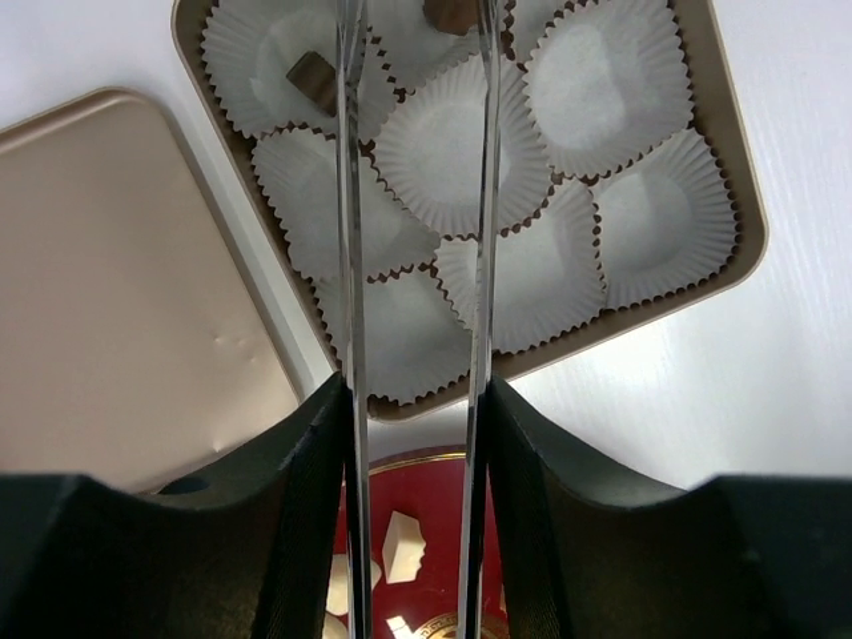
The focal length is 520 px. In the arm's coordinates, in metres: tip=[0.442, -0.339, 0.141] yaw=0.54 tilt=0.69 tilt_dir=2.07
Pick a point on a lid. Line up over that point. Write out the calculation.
Lid: at (120, 293)
Where the gripper would land: (411, 317)
Offset right in the picture ≈ -0.145 m
Offset up in the picture ≈ 0.011 m
Picture right, in the arm's axes = (cos(yaw), sin(yaw)) = (cos(0.54), sin(0.54)) = (0.858, 0.514)
Picture up, in the arm's axes = (-sin(yaw), cos(yaw)) = (-0.514, 0.858)
Move = offset right × picture right + offset up × picture up = -0.145 × (0.858, 0.514) + 0.011 × (-0.514, 0.858) = (-0.130, -0.065) m
New position = tip + move = (0.442, -0.339) + (-0.130, -0.065) = (0.312, -0.404) m
Distance to move = √((-0.130)² + (-0.065)²) = 0.145 m
Lined up already (within 0.02 m)? 0.145 ≥ 0.02, so no
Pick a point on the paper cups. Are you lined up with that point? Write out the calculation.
Paper cups: at (461, 147)
Where the gripper would land: (411, 317)
Offset right in the picture ≈ 0.024 m
Offset up in the picture ≈ 0.080 m
Picture right, in the arm's axes = (cos(yaw), sin(yaw)) = (cos(0.54), sin(0.54)) = (0.858, 0.514)
Picture up, in the arm's axes = (-sin(yaw), cos(yaw)) = (-0.514, 0.858)
Move = offset right × picture right + offset up × picture up = 0.024 × (0.858, 0.514) + 0.080 × (-0.514, 0.858) = (-0.021, 0.081) m
New position = tip + move = (0.442, -0.339) + (-0.021, 0.081) = (0.421, -0.258) m
Distance to move = √((-0.021)² + 0.081²) = 0.084 m
Lined up (within 0.02 m)? 0.084 ≥ 0.02, so no
